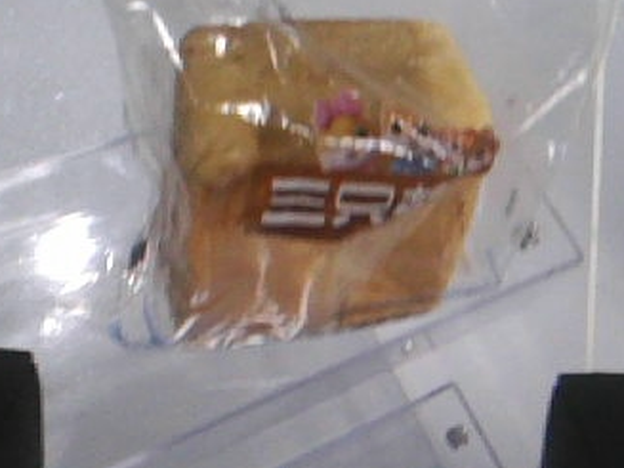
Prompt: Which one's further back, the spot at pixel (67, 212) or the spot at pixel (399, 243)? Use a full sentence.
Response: Measured from the camera, the farther of the spot at pixel (67, 212) and the spot at pixel (399, 243) is the spot at pixel (67, 212).

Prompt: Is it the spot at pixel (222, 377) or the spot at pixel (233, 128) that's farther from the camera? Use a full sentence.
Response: Comparing the spot at pixel (233, 128) and the spot at pixel (222, 377), the more distant object is the spot at pixel (222, 377).

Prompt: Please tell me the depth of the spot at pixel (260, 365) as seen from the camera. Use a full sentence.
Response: The spot at pixel (260, 365) is at a depth of 36.3 cm.

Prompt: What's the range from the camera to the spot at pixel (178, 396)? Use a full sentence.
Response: The camera sees the spot at pixel (178, 396) at a depth of 34.8 cm.

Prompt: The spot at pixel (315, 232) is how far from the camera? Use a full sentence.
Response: The distance from the camera to the spot at pixel (315, 232) is 21.0 cm.

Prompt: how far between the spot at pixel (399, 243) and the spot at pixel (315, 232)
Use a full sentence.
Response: The spot at pixel (399, 243) and the spot at pixel (315, 232) sit about 2.7 cm from each other.

